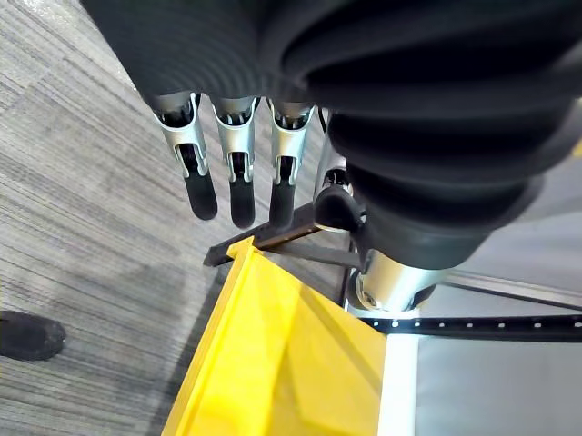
Prompt: Range to the spot at (474, 187)? Measure in centimeters. Digits only.
Response: 8.2

Prompt: Is the spot at (94, 421) more distant from the camera than 20 centimetres? (Y/N)
Response: Y.

Prompt: please estimate depth for the spot at (185, 120)
Measure in centimeters. Digits only.
Response: 11.7

Prompt: Guess how far the spot at (541, 125) is from the lens. Measure in centimeters. Digits only.
Response: 6.2

